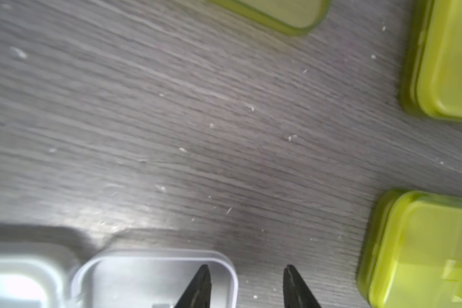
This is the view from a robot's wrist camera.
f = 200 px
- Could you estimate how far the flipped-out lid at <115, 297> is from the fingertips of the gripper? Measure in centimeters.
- 6.9 centimetres, roughly.
